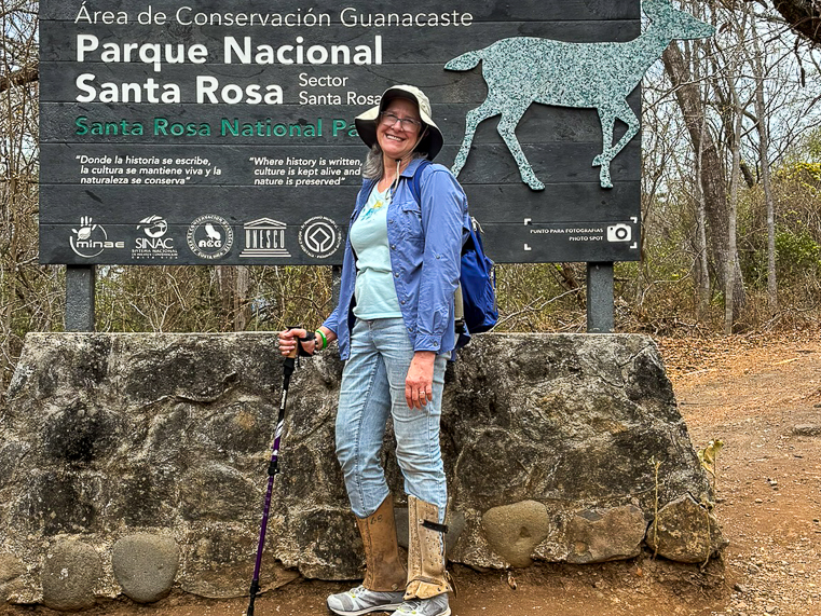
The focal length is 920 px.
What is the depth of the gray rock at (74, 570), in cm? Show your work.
Opposite edges: (70, 538), (70, 610)
Physical size ≈ 31.4 cm
Size in the image = 610 − 538 = 72 px
Distance = focal length × physical size / size in the image = 920 × 31.4 / 72 = 401.2 cm
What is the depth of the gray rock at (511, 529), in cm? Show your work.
Opposite edges: (481, 524), (549, 524)
Physical size ≈ 29.6 cm
Size in the image = 549 − 481 = 68 px
Distance = focal length × physical size / size in the image = 920 × 29.6 / 68 = 400.5 cm
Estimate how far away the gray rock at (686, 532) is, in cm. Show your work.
Opposite edges: (658, 511), (709, 557)
Physical size ≈ 29.7 cm
Size in the image = √((709 − 658)² + (557 − 511)²) = 69 px
Distance = focal length × physical size / size in the image = 920 × 29.7 / 69 = 396.0 cm
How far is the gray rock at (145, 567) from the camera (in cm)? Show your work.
Opposite edges: (145, 532), (145, 603)
Physical size ≈ 30.5 cm
Size in the image = 603 − 532 = 71 px
Distance = focal length × physical size / size in the image = 920 × 30.5 / 71 = 395.2 cm
